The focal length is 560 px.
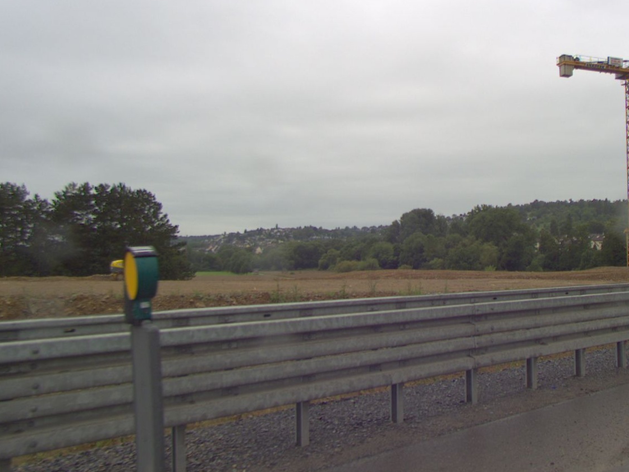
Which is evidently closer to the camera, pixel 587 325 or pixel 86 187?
pixel 587 325

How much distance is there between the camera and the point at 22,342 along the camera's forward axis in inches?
389

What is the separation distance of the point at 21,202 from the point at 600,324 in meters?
83.7

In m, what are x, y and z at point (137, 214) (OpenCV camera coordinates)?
(-22.75, -2.66, 76.63)

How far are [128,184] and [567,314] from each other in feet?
267

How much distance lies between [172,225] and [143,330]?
237 ft

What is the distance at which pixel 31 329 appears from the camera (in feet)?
33.4

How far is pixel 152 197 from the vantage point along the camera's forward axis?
81659 mm

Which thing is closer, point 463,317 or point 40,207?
point 463,317

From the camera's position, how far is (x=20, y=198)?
77.8 metres

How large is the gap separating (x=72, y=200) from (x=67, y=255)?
7588 millimetres

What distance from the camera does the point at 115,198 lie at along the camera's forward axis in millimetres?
81334

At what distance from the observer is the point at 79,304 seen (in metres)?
10.9

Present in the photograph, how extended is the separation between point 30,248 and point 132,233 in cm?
1194

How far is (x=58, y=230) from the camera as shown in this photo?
76.7 meters

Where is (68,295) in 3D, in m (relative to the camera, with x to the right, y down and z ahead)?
(-4.54, 1.08, 11.12)

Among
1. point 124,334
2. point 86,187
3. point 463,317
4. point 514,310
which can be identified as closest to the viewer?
point 463,317

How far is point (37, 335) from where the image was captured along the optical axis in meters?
10.0

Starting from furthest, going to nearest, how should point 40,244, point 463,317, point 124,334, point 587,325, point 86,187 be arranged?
point 86,187 → point 40,244 → point 124,334 → point 587,325 → point 463,317

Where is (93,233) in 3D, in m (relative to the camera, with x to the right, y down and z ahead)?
(-30.44, -0.31, 82.98)

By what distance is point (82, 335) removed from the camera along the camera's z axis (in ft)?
33.9

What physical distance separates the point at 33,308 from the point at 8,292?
1.26 metres

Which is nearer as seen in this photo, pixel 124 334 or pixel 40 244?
pixel 124 334
